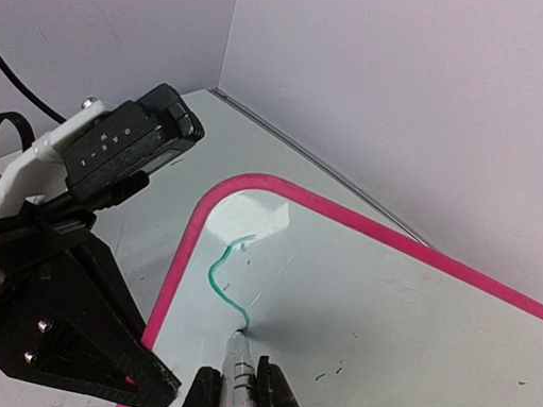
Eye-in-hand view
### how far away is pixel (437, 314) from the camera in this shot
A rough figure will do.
Roughly 5 inches.

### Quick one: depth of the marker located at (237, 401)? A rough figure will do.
Roughly 3 inches.

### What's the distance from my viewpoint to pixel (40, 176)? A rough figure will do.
Roughly 5 inches.

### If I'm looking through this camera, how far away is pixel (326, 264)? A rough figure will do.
Roughly 5 inches.

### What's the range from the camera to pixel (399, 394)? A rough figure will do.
Roughly 5 inches.

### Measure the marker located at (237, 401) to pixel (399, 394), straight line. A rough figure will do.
Roughly 4 inches.

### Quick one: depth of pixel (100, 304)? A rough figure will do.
Roughly 5 inches.

